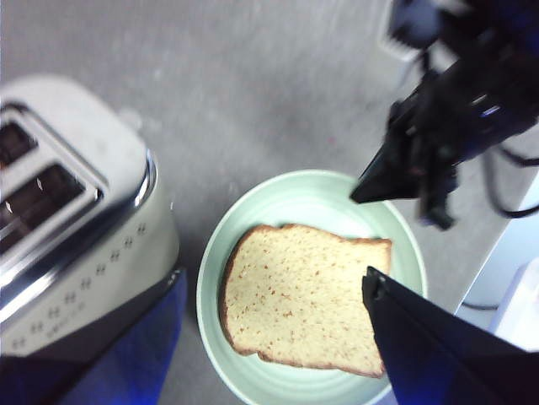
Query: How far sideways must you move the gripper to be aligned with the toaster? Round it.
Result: left 12 cm
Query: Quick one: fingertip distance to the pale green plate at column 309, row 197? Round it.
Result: about 32 cm
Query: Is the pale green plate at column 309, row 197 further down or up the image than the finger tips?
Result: up
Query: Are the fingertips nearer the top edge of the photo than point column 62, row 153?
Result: no
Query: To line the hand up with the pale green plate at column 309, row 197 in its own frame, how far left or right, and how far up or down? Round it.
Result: right 4 cm and down 8 cm
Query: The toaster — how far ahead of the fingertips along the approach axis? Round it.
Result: about 12 cm
